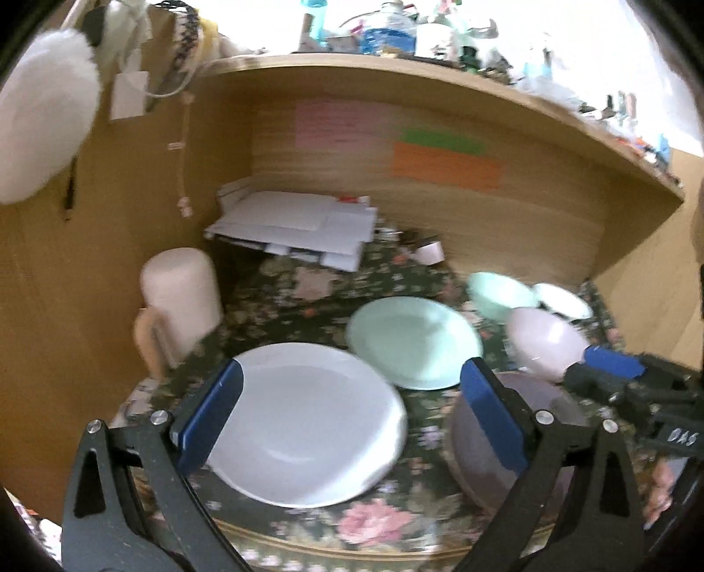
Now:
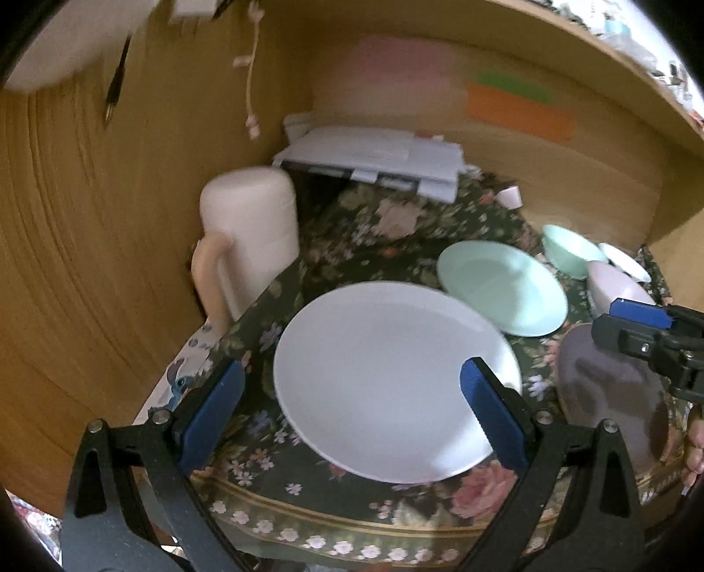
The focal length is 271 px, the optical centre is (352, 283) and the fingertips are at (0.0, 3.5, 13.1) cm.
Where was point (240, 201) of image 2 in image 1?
[168, 280]
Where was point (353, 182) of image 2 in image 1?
[269, 254]
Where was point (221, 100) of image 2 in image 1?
[157, 186]
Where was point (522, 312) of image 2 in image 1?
[430, 365]
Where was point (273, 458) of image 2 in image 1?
[199, 480]
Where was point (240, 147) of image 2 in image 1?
[176, 223]
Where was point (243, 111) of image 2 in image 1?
[176, 193]
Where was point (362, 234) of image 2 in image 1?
[284, 297]
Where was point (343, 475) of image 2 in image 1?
[248, 499]
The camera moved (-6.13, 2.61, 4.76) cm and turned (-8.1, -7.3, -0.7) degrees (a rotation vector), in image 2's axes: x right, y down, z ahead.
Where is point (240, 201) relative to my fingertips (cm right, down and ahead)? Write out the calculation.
Same point in image 1: (168, 280)
Lens distortion: too large to triangulate
Depth ≈ 17.5 cm
Right of the camera ≈ -8.0 cm
Down from the camera ≈ -5.9 cm
Offset = (right, down, depth) - fingertips = (-8.0, -5.9, 17.5) - (0.0, 3.5, 13.1) = (-8.0, -9.4, 4.4) cm
Between the fingers? no
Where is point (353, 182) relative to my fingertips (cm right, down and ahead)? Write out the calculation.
Same point in image 1: (269, 254)
Lens distortion: small
Without the rotation = (269, 254) rotated by (8.1, 7.3, 0.7) degrees = (305, 215)
Parallax in x = 305 - 353 = -48 px
Pixels from centre = 305 - 352 = -47 px
Depth = (focal length × move right - pixels from centre × move ahead) / parallax = (271 × (-6.13) - (-47) × 4.76) / (-48) = (-1661.23 - (-223.72)) / (-48) = -1437.51 / (-48) = 29.9 cm
Right of the camera ≈ 0.1 cm
Down from the camera ≈ -11.8 cm
Offset = (right, down, depth) - fingertips = (0.1, -11.8, 29.9) - (0.0, 3.5, 13.1) = (0.1, -15.3, 16.8) cm
Between the fingers? no
